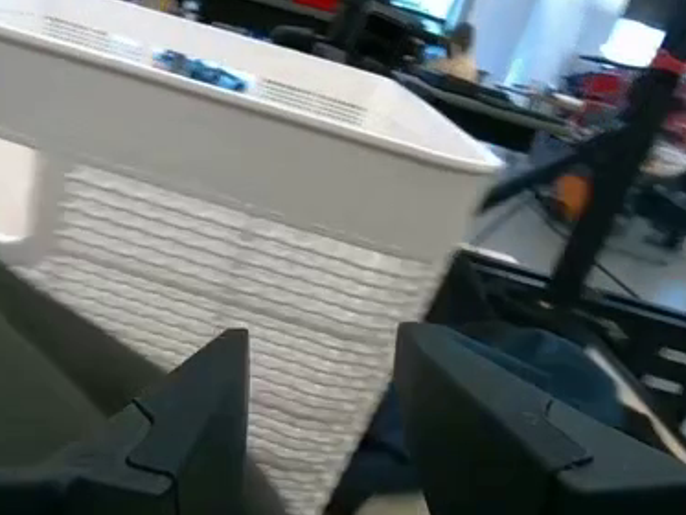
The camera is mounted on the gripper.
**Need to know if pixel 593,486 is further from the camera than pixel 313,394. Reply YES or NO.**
NO

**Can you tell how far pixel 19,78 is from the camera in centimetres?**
12.7

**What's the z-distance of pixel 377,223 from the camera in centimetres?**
14.3

